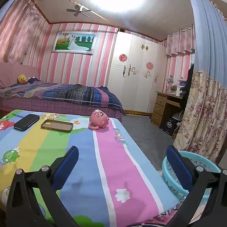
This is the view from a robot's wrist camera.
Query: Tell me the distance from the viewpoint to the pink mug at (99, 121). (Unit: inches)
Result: 19.1in from the camera.
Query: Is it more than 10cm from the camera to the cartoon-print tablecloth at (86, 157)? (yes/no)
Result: Yes.
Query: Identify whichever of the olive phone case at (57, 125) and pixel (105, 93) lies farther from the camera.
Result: Pixel (105, 93), it's more distant.
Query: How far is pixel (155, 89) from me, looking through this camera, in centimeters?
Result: Roughly 278.2cm.
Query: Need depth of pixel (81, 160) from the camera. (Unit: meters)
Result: It's 0.279m away.
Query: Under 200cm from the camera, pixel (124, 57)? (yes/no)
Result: No.
